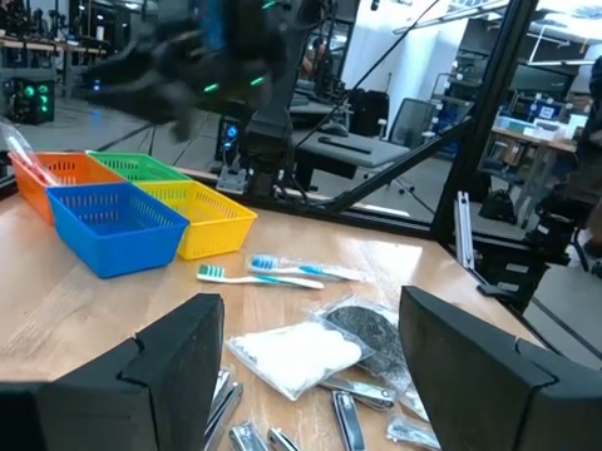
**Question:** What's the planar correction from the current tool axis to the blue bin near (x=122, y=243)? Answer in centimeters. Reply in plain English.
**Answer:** Go 17 centimetres to the left and 10 centimetres down.

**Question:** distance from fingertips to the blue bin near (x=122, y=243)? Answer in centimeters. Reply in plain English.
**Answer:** roughly 35 centimetres

